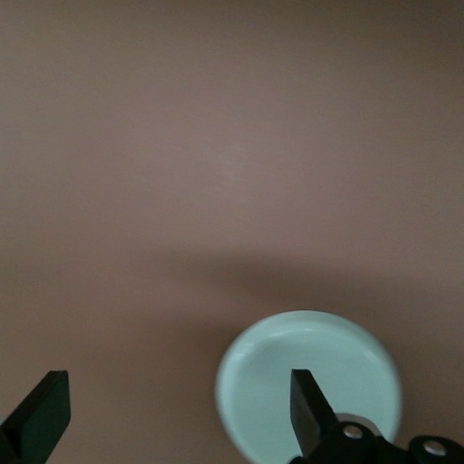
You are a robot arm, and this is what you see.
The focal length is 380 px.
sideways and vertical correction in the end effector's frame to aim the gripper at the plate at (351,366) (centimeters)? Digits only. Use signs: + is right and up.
(+15, -8)

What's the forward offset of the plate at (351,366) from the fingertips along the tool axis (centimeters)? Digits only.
19

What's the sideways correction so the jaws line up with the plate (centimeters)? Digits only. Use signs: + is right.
+15

